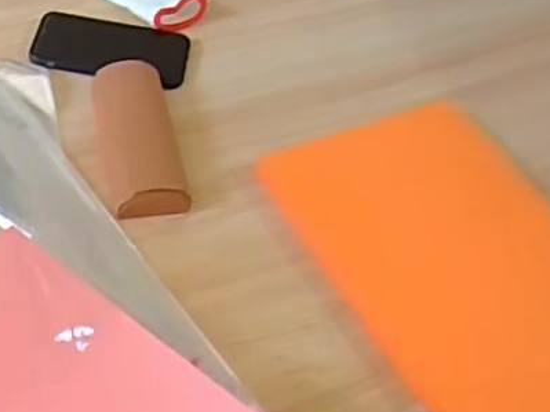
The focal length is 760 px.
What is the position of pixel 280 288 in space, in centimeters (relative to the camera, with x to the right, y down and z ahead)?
(0.1, 6.6, 60.9)

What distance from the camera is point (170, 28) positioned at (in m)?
0.804

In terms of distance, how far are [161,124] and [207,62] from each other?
11.9 centimetres

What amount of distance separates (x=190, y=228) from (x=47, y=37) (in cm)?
27.0

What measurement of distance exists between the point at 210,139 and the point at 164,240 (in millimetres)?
123

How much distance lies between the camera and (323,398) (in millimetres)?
558

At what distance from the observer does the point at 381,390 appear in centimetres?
57.0

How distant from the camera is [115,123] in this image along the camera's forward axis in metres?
0.677

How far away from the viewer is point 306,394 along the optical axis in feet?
1.833

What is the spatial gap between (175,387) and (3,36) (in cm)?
45.4

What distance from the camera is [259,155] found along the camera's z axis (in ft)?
2.300

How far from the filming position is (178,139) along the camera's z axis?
0.698 m

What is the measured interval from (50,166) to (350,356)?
293 millimetres

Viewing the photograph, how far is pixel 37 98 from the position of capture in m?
0.685

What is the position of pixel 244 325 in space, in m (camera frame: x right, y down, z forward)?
(-0.026, 0.092, 0.584)

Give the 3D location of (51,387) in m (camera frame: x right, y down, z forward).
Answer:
(-0.139, 0.113, 0.452)

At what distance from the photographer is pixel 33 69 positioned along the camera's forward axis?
0.710 m
